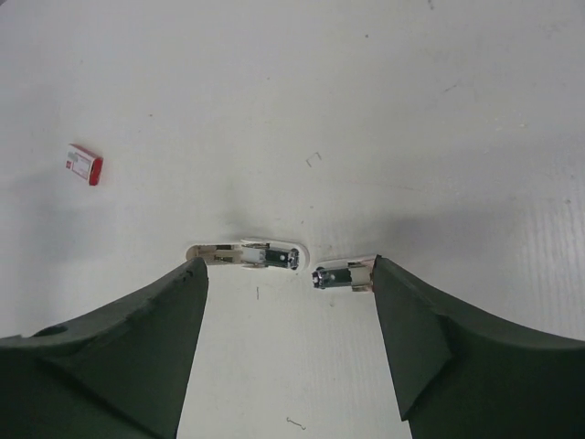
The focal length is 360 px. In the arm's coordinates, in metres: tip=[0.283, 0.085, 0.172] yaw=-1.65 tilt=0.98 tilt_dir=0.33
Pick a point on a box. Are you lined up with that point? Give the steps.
Box: at (84, 162)
Going straight down, the gripper lands at: (390, 242)
Gap right in the picture ≈ -0.410 m
Gap up in the picture ≈ 0.092 m
Picture right, in the arm's axes = (cos(yaw), sin(yaw)) = (cos(-1.65), sin(-1.65)) = (-0.079, -0.997)
Picture up, in the arm's axes = (-sin(yaw), cos(yaw)) = (0.997, -0.079)
Move = gap right · picture right + gap up · picture up = -0.410 · (-0.079, -0.997) + 0.092 · (0.997, -0.079) = (0.124, 0.402) m
Goal = tip + move = (0.283, 0.085) + (0.124, 0.402) = (0.407, 0.487) m
Distance to move = √(0.124² + 0.402²) = 0.421 m
Lined up (within 0.02 m)? 0.421 ≥ 0.02, so no
